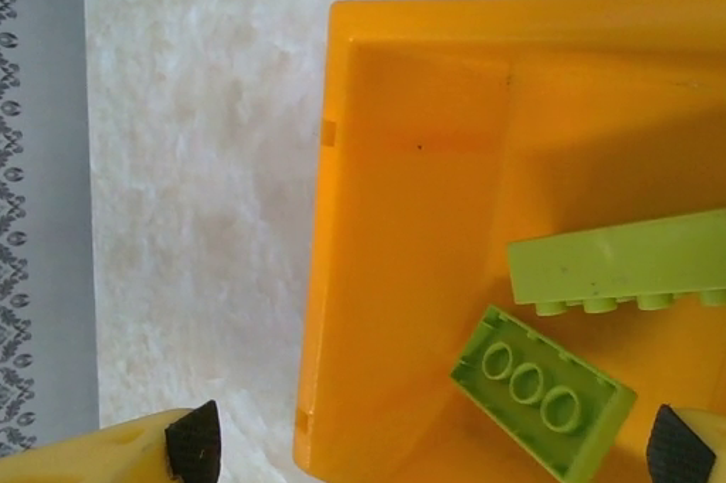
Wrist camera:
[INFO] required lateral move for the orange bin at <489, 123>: Right
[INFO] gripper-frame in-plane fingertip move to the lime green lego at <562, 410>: Right 4.1 centimeters, then down 5.5 centimeters
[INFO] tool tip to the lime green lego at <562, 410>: 9.3 centimeters
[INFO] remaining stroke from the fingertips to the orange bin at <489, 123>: 12.4 centimeters
